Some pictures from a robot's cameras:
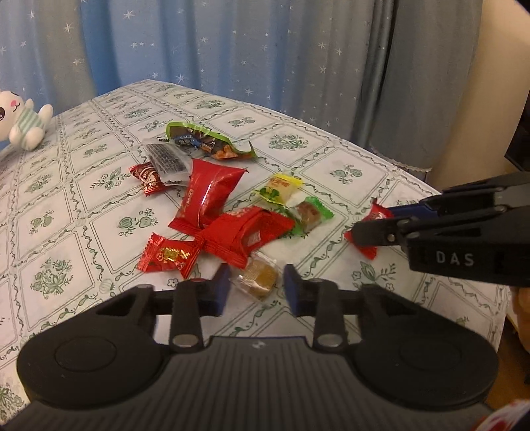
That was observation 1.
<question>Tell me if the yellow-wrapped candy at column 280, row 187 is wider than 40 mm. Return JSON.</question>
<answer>{"result": false}</answer>
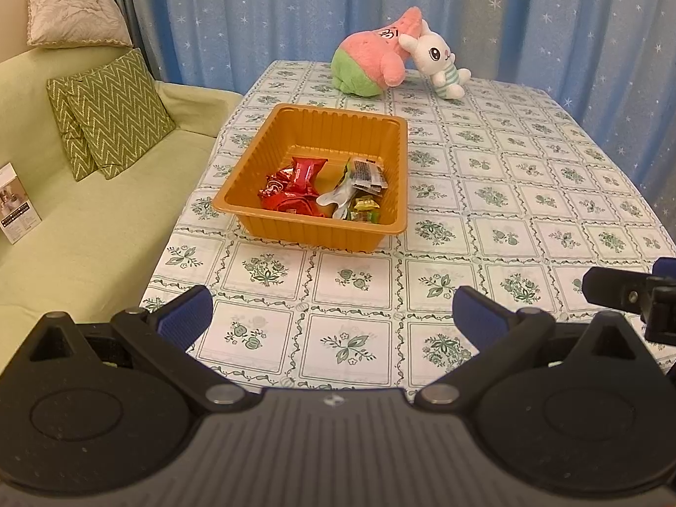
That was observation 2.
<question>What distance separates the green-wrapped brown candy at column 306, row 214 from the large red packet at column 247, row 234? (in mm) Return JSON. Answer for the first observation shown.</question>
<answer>{"result_mm": 53}</answer>
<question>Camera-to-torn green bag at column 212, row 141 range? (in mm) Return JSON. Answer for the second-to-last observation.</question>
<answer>{"result_mm": 263}</answer>
